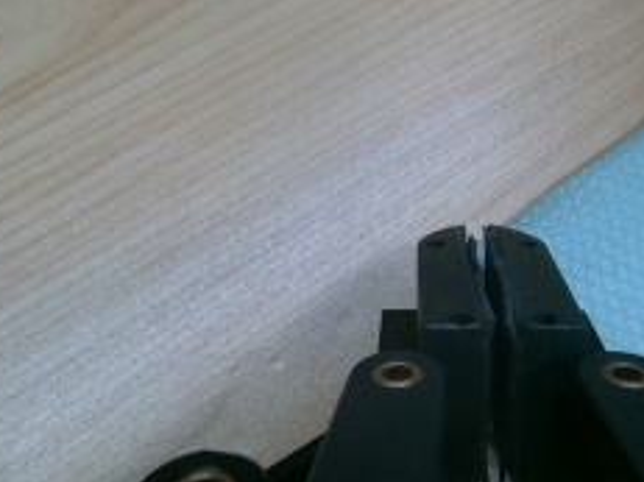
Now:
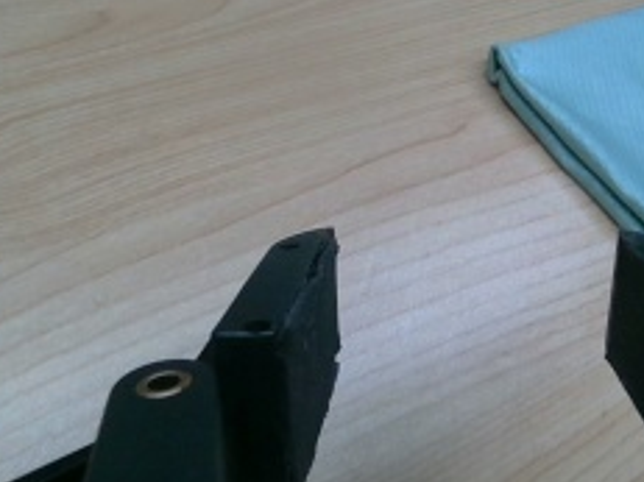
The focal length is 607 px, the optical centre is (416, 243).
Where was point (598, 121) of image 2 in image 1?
hidden
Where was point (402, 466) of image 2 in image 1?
out of view
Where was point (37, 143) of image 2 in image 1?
out of view
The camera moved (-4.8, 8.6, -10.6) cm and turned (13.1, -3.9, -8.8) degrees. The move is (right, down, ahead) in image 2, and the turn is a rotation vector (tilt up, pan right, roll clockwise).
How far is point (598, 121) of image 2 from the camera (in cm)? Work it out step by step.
Same point in image 1: hidden, so can't triangulate
Depth ≈ 20.9 cm
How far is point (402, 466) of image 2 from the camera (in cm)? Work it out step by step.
Same point in image 1: out of view, so can't triangulate
Depth ≈ 13.5 cm
